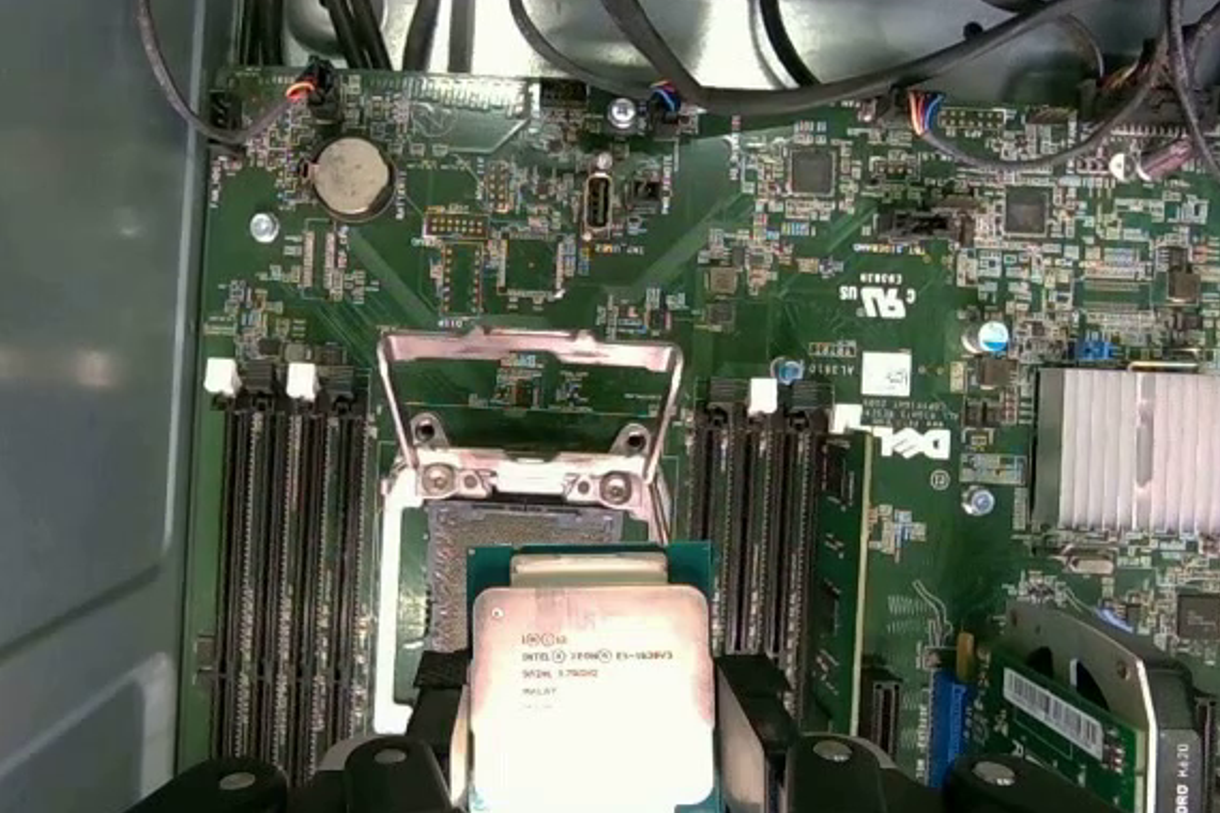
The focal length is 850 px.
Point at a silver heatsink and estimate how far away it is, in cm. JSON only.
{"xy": [1122, 450], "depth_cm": 21.5}
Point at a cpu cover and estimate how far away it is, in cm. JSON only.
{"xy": [527, 347], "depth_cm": 21.9}
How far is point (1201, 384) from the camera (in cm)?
21.8
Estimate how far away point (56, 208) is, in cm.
16.3
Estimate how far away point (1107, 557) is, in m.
0.22
